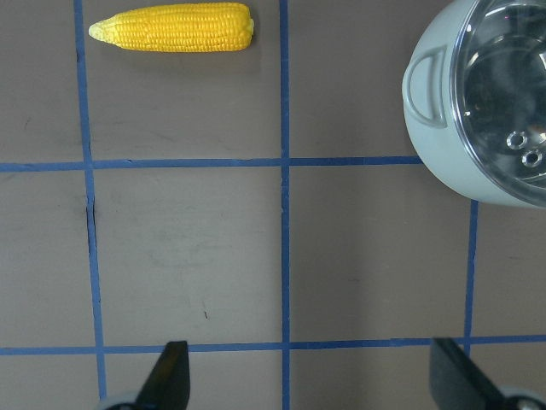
[request] If you stood in front of the camera facing into its lens, which hand would be on the side of the corn: left or right?
[reply] right
[request] If the image were cropped to keep only x >= width / 2, would the corn be cut out?
[reply] yes
[request] If air were blown at the pot seen at [443, 144] from the photo's middle outward, which way would the pot seen at [443, 144] be pushed, right or left?
[reply] right
